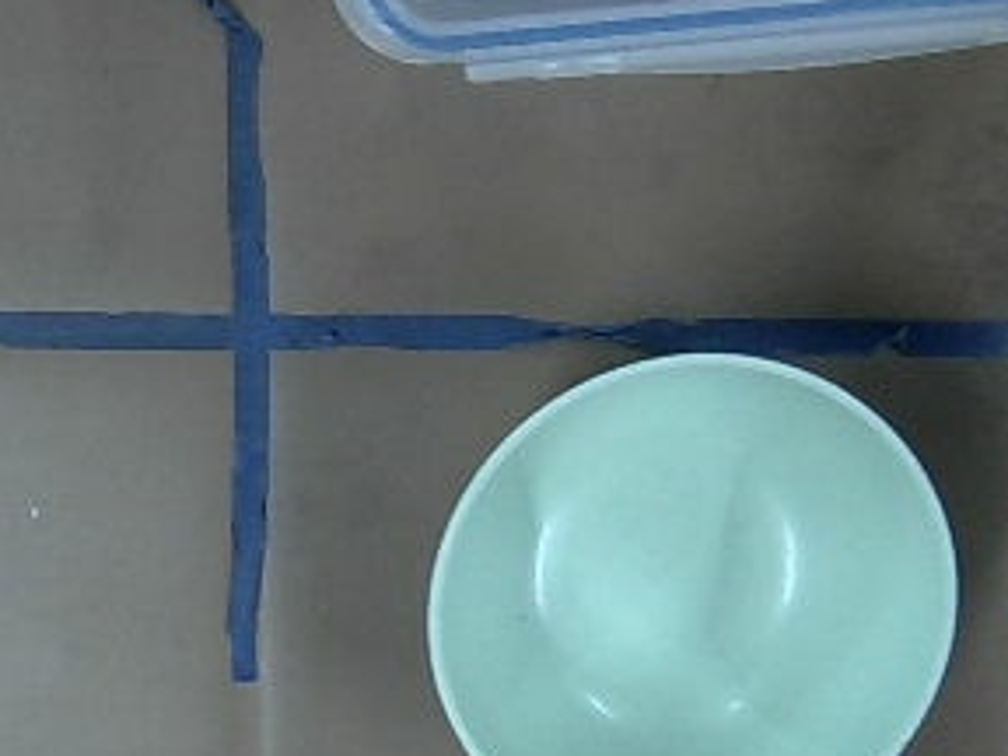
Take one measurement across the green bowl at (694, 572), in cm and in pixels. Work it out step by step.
Actual size ≈ 13.5 cm
Edges: (428, 607), (953, 607)
Size in the image = 953 − 428 = 525 px
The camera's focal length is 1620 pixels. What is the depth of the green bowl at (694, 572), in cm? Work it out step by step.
Distance from the camera = focal length × actual size ÷ size in the image = 1620 × 13.5 ÷ 525 = 41.7 cm
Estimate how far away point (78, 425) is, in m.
0.451
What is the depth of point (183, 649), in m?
0.469
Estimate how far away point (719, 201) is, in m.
0.438
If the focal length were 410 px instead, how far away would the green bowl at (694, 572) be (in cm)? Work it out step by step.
Distance from the camera = focal length × actual size ÷ size in the image = 410 × 13.5 ÷ 525 = 10.5 cm
